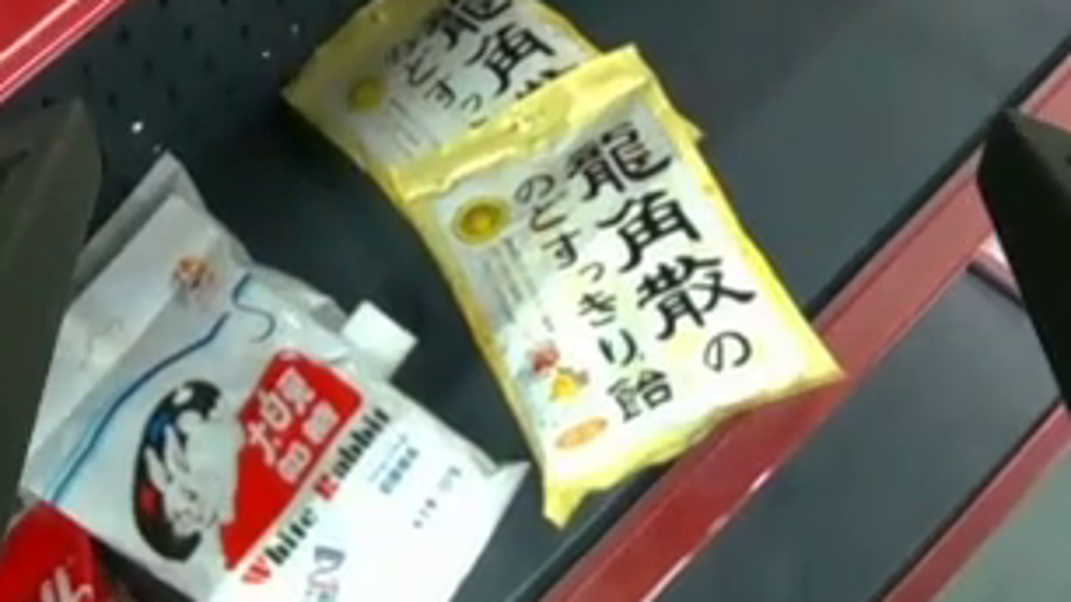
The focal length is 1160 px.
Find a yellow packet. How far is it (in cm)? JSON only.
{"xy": [645, 334], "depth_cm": 48.6}
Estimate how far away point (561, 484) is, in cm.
46.8
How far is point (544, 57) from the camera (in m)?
0.579
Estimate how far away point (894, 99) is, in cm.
54.1
